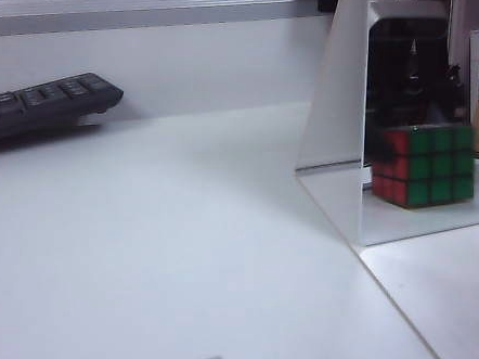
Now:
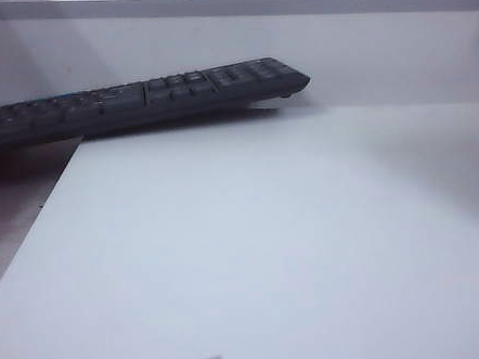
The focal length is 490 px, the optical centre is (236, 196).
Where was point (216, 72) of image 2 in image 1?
[29, 91]
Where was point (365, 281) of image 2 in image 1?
[168, 287]
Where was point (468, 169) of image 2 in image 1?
[274, 166]
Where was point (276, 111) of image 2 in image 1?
[97, 126]
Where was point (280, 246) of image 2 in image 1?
[87, 265]
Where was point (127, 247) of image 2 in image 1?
out of view
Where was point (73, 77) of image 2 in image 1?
out of view
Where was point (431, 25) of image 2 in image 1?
[242, 34]
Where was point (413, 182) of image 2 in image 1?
[224, 184]
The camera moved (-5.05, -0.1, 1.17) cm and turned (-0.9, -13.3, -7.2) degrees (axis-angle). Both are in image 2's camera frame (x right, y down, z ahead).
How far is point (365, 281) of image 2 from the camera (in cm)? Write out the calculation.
Same point in image 1: (168, 287)
Lens distortion: small
With the camera's turn undone = (168, 287) rotated by (0.9, 13.3, 7.2) degrees = (272, 276)
Disparity in x = 272 - 365 = -93 px
Pixels from centre = 272 - 236 = 36 px
Depth = (focal length · move right - pixels from centre · move ahead) / disparity = (490 · (-5.05) - 36 · 1.17) / (-93) = (-2474.5 - 42.12) / (-93) = -2516.62 / (-93) = 27.1 cm
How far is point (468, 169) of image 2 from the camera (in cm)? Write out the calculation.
Same point in image 1: (274, 166)
Lens distortion: small
With the camera's turn undone = (274, 166) rotated by (0.9, 13.3, 7.2) degrees = (397, 169)
Disparity in x = 397 - 468 = -71 px
Pixels from centre = 397 - 236 = 161 px
Depth = (focal length · move right - pixels from centre · move ahead) / disparity = (490 · (-5.05) - 161 · 1.17) / (-71) = (-2474.5 - 188.37) / (-71) = -2662.87 / (-71) = 37.5 cm
